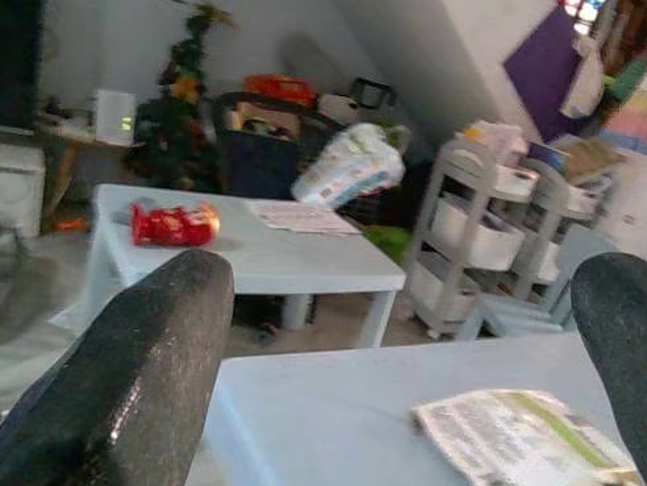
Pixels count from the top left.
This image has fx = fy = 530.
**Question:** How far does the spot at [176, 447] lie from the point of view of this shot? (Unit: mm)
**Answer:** It's about 74 millimeters away.

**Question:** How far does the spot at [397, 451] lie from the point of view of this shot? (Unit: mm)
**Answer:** It's about 323 millimeters away.

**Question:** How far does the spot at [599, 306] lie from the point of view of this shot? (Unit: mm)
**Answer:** It's about 89 millimeters away.

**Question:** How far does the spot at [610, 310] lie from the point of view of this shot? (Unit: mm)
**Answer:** It's about 85 millimeters away.

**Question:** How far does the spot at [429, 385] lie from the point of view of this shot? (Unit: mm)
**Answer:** It's about 400 millimeters away.

